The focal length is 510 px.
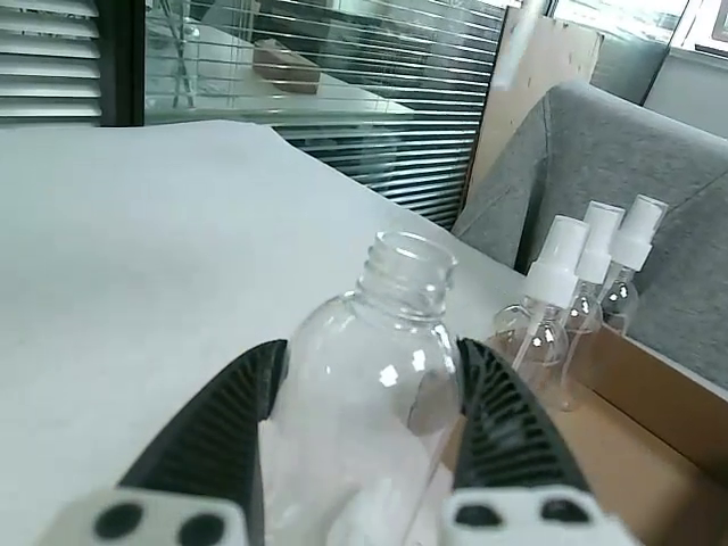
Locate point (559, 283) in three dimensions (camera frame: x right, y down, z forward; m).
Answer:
(0.095, 0.005, 0.265)

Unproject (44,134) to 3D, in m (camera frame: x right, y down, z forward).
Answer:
(-0.354, -0.149, 0.553)

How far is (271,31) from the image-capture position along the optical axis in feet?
2.807

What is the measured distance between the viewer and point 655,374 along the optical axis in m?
0.358

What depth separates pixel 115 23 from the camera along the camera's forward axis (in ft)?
1.848

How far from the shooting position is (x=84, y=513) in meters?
0.070

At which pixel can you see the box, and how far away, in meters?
[648, 393], 0.367 meters

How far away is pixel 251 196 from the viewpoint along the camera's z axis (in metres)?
0.541

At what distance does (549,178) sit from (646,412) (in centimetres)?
26.5

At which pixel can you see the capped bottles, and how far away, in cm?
[548,299], 26.7 cm

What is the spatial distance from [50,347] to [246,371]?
245 millimetres

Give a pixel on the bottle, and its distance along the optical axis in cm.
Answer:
[377, 331], 11.6 cm

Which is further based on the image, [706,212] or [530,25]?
[530,25]

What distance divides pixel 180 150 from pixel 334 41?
504 millimetres

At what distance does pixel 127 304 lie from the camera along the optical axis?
348mm

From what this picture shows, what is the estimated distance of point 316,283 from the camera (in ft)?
1.406

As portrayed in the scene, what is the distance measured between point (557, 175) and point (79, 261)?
0.446 metres

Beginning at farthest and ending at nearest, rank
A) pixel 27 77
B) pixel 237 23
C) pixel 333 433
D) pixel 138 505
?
pixel 237 23
pixel 27 77
pixel 333 433
pixel 138 505

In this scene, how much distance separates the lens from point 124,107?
610 millimetres

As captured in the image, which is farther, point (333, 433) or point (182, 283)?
point (182, 283)
